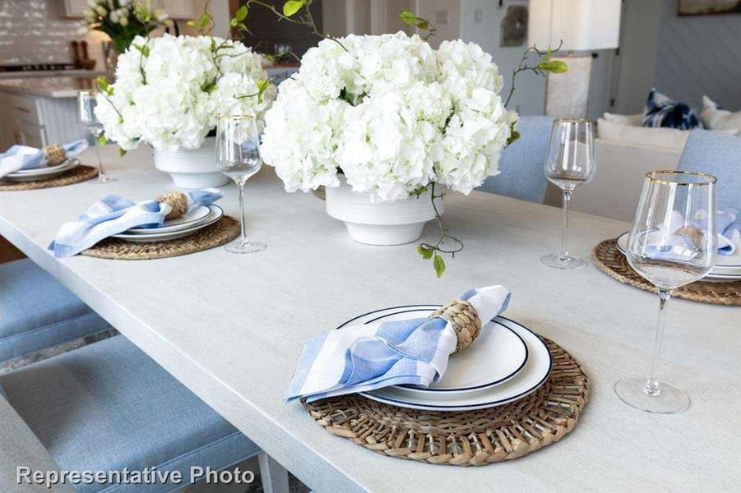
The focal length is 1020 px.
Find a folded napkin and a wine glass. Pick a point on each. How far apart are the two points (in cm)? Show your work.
Folded napkin: at (386, 352), depth ~ 126.2 cm
Wine glass: at (669, 263), depth ~ 124.7 cm
Gap in the image plane ~ 36.2 cm
Depth gap = 126.2 - 124.7 = 1.5 cm
Straight-line distance = sqrt(gap in the image plane**2 + depth gap**2) = sqrt(36.2**2 + 1.5**2) = 36.2 cm
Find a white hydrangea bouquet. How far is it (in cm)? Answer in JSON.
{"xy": [390, 117], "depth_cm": 163.8}
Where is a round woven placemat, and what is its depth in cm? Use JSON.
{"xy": [465, 426], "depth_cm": 119.5}
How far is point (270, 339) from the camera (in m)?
1.463
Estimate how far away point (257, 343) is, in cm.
145.1
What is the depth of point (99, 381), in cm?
190.1
